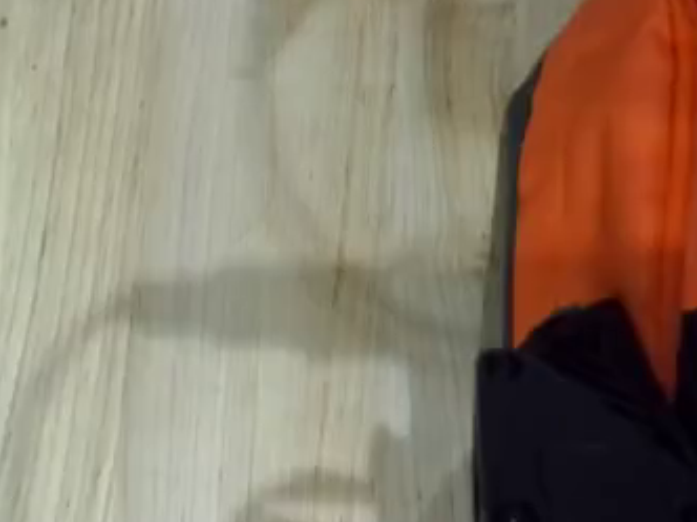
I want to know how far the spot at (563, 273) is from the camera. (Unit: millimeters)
approximately 197 mm
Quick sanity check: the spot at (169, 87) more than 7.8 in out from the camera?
yep
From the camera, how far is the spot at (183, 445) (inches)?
approximately 10.8 in
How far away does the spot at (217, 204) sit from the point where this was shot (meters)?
approximately 0.288 m
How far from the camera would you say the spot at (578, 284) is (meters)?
approximately 0.192 m
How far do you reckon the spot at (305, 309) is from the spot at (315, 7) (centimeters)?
approximately 11.6 cm
